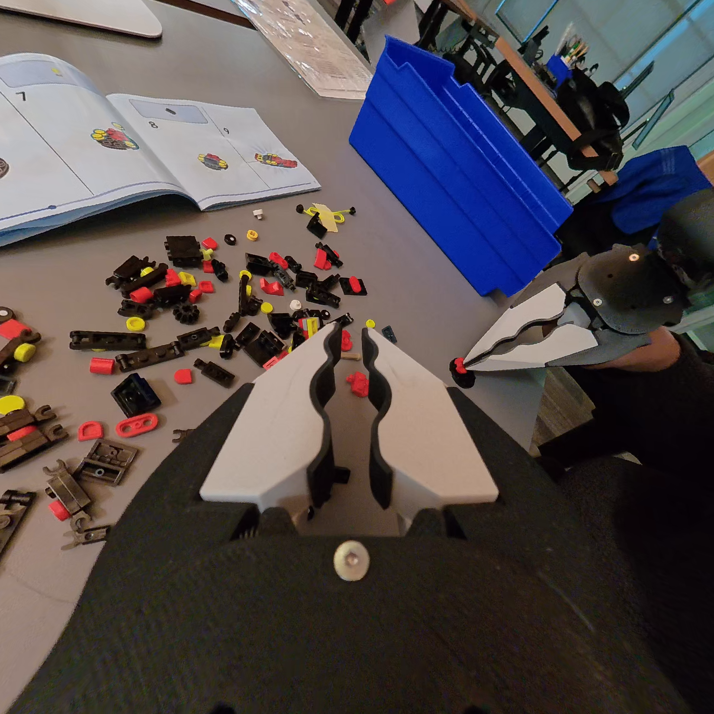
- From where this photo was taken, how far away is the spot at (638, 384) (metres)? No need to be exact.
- 0.32 metres
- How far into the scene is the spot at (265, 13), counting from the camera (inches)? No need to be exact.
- 16 inches
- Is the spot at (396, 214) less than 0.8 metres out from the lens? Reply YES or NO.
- YES
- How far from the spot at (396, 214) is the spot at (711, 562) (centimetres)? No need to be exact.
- 40 centimetres
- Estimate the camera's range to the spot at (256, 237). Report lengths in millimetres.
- 228 millimetres
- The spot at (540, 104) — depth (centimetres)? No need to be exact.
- 128 centimetres
